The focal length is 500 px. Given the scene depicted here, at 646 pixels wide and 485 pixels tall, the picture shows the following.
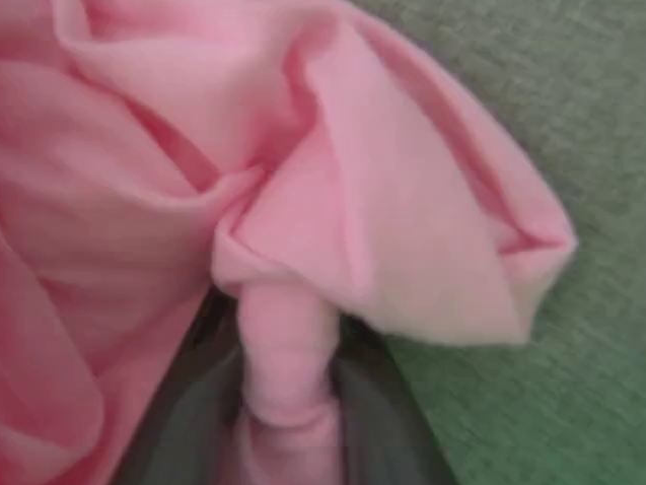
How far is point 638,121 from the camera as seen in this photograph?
0.082 meters

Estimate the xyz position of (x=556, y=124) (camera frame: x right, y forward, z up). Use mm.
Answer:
(39, 85, 20)

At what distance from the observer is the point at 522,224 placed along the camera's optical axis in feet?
0.268

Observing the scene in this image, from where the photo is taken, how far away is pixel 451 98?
8.0cm

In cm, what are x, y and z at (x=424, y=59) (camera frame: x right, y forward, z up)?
(1.6, 8.1, 3.0)

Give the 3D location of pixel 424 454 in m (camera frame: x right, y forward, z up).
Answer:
(0.012, 0.063, -0.025)

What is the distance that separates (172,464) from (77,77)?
62 mm

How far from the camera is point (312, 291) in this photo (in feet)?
0.248

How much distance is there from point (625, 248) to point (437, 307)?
0.035 metres

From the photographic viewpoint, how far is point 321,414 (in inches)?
3.01

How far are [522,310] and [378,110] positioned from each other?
3.8 centimetres

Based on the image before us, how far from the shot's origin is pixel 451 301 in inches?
2.95

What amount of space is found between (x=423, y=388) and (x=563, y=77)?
0.060 meters

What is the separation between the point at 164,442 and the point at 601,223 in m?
0.075

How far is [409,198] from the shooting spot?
7.3cm

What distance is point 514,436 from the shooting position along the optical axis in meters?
0.093

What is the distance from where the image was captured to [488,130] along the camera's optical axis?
0.081m
